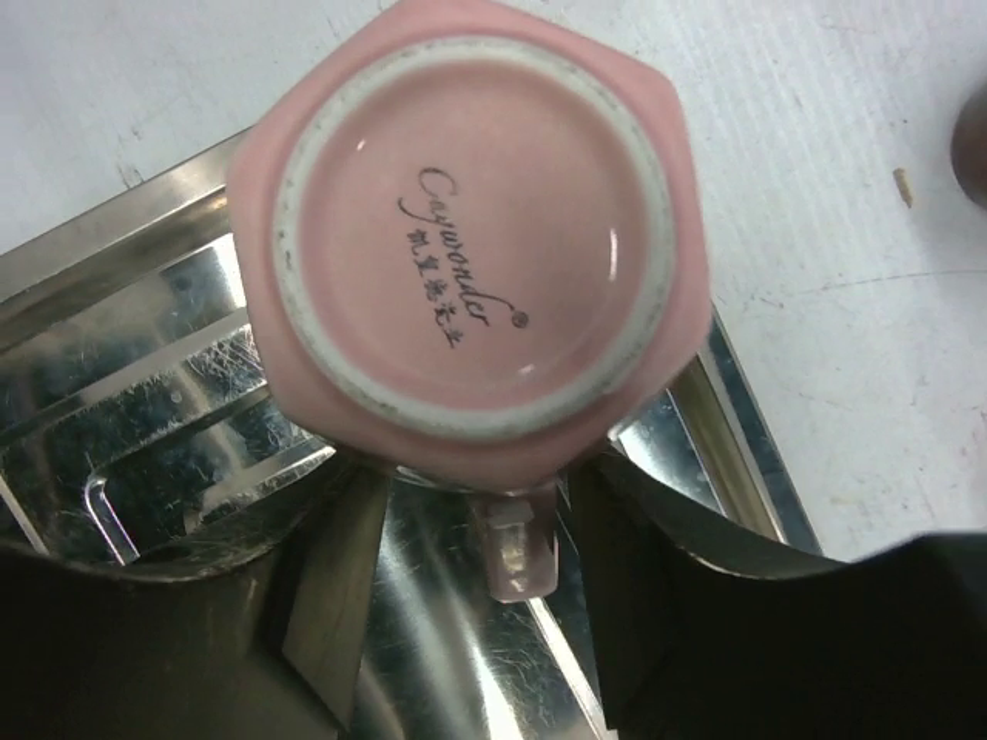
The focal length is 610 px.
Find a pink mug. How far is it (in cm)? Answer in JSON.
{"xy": [472, 232], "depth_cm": 7.6}
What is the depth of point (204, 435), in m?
0.18
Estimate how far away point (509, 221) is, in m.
0.08
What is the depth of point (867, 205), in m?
0.18
